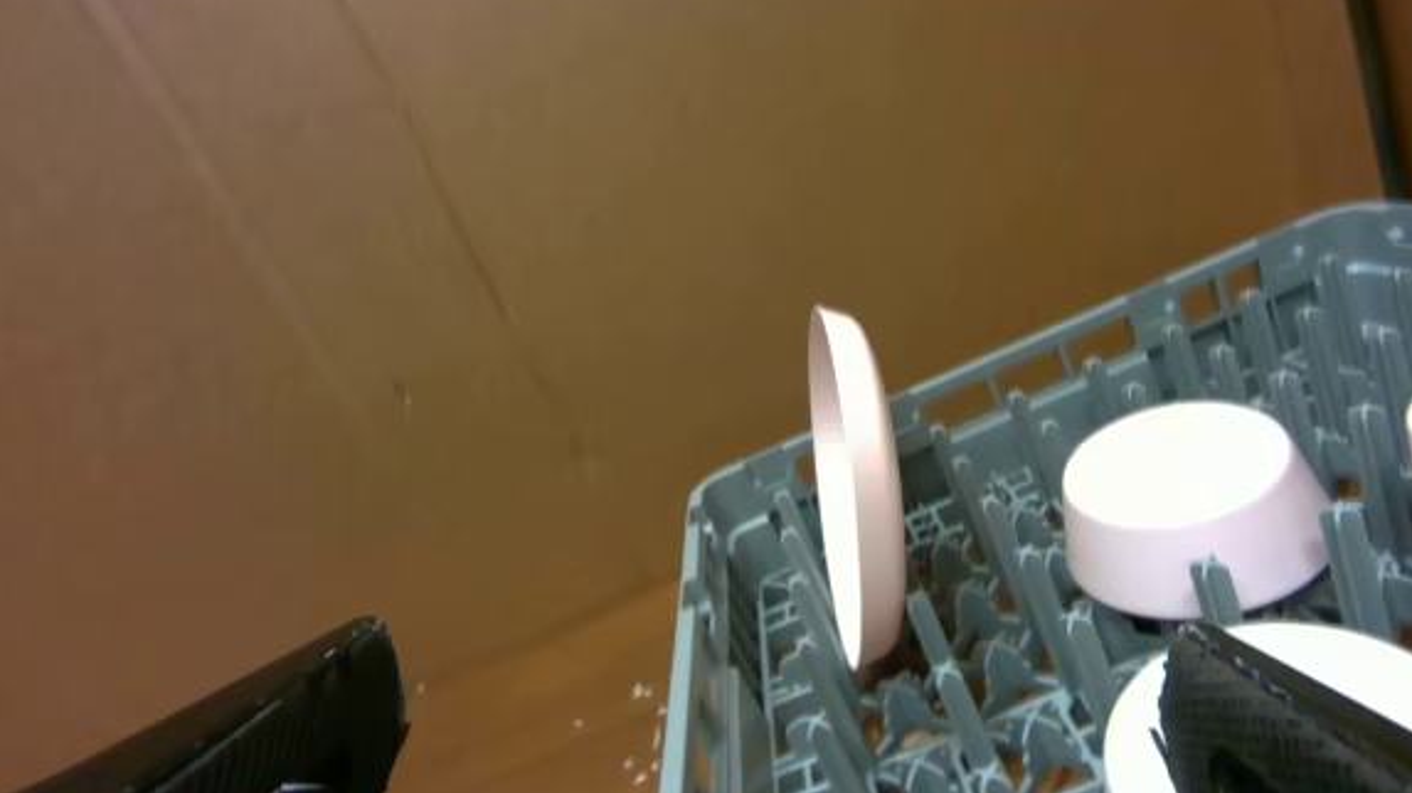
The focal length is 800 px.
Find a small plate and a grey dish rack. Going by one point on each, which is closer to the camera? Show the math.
Small plate: at (861, 520), depth ≈ 32.4 cm
Grey dish rack: at (1391, 291), depth ≈ 50.3 cm
Depths: 32.4 < 50.3
Closer to the camera: small plate
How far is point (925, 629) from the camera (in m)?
0.35
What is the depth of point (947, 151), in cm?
59.5
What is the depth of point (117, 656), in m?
0.65
